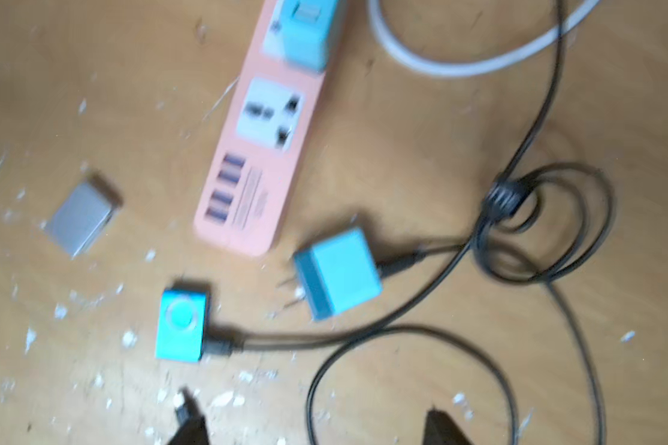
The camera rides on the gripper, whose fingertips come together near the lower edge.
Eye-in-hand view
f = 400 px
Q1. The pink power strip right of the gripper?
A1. no

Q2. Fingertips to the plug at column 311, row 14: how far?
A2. 16.8 cm

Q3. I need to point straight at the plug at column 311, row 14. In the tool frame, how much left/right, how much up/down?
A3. right: 0.2 cm; up: 7.9 cm

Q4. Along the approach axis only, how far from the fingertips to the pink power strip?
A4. 17.9 cm

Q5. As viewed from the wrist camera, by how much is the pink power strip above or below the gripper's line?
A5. up: 3.7 cm

